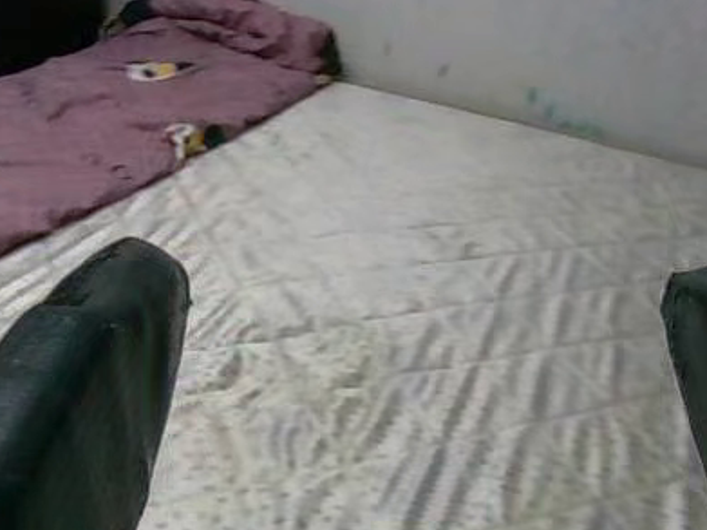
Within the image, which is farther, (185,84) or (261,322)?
(185,84)

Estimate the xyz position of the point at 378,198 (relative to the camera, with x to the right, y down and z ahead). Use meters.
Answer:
(0.036, -0.094, 1.042)

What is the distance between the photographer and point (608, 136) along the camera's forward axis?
4.466 feet

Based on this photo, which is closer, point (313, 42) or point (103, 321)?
point (103, 321)

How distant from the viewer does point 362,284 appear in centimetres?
84.0

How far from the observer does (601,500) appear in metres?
0.60

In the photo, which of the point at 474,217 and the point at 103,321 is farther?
the point at 474,217

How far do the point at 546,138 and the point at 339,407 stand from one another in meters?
0.84

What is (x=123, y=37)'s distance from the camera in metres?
1.46

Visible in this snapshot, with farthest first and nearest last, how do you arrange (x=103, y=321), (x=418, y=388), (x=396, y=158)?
(x=396, y=158), (x=418, y=388), (x=103, y=321)

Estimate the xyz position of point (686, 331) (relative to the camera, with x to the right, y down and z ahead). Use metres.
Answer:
(0.045, 0.009, 0.099)

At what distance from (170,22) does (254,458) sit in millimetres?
1133

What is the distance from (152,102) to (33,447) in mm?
1193

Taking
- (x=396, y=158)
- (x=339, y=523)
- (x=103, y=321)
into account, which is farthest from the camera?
(x=396, y=158)

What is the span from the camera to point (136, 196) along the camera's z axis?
0.96 metres

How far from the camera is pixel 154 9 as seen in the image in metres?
1.50

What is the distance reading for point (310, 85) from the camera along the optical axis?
54.09 inches

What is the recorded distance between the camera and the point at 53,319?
7.4 cm

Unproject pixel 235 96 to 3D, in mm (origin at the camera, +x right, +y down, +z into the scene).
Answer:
(-197, -283, 1241)

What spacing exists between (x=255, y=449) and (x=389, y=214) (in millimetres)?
469

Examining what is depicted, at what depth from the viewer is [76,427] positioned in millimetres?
67

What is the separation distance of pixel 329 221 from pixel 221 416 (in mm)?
388

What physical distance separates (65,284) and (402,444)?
1.876ft
